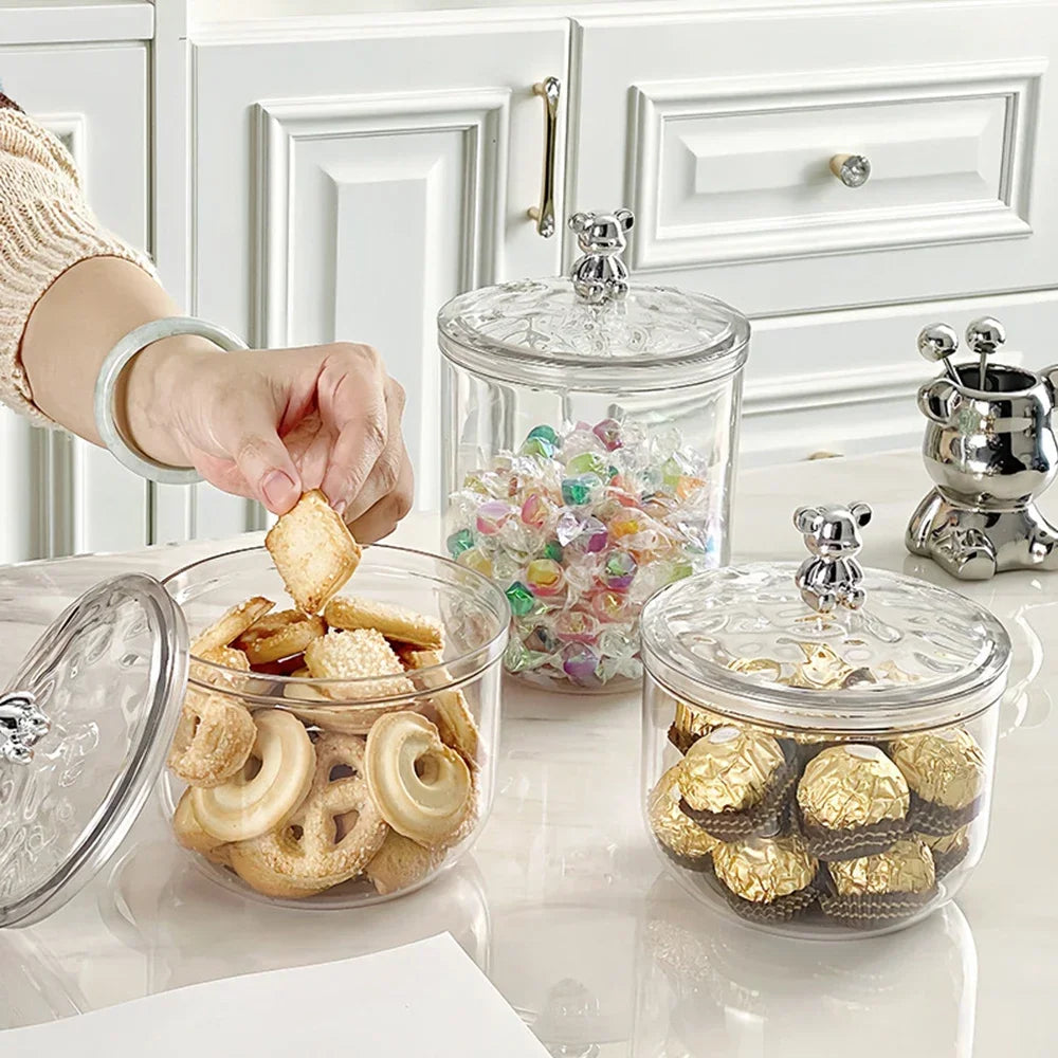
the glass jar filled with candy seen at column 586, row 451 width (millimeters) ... 98
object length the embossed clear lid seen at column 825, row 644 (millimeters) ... 106
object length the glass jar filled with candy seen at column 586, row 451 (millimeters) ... 164
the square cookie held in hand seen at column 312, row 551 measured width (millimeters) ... 27
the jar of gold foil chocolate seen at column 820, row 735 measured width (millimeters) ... 99
